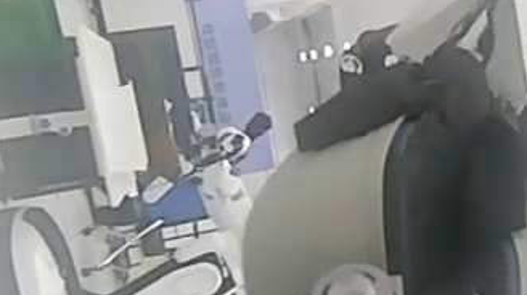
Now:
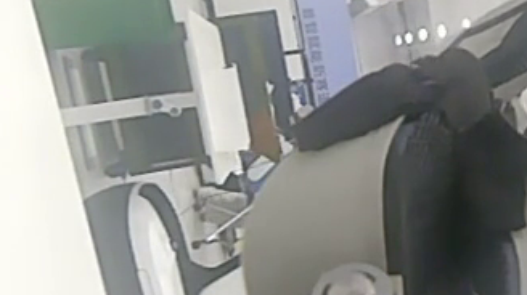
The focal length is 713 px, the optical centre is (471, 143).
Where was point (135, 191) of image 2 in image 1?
[19, 216]
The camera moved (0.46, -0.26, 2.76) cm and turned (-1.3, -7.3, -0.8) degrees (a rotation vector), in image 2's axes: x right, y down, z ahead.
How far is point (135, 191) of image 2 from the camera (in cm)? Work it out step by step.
Same point in image 1: (19, 216)
Lens distortion: small
With the camera's turn undone = (19, 216) rotated by (1.3, 7.3, 0.8) degrees = (137, 190)
Parallax in x = 137 − 135 = 2 px, too small to triangulate
Depth by eye ≈ 248.6 cm
